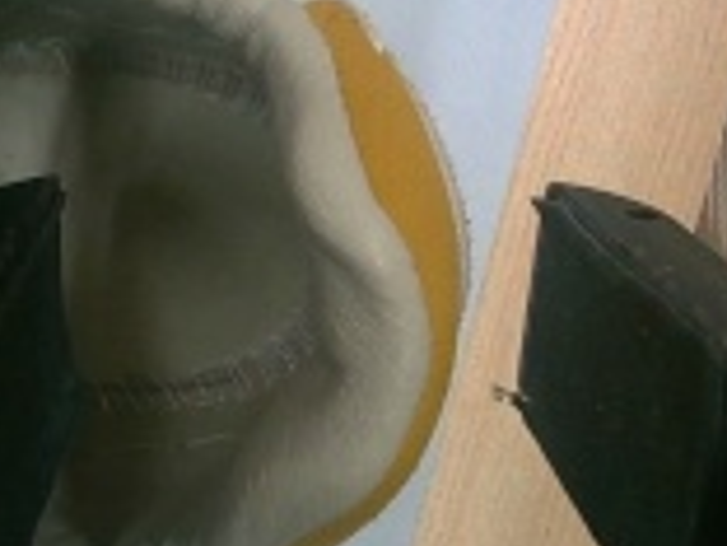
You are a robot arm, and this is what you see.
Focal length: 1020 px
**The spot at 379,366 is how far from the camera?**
Approx. 9.3 cm.

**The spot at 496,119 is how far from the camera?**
Approx. 14.5 cm.

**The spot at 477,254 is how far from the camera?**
Approx. 14.9 cm.

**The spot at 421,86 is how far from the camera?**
Approx. 14.1 cm.

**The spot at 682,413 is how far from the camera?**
Approx. 8.3 cm.

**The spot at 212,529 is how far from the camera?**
Approx. 10.8 cm.

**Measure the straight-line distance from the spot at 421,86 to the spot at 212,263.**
Approx. 3.8 cm.

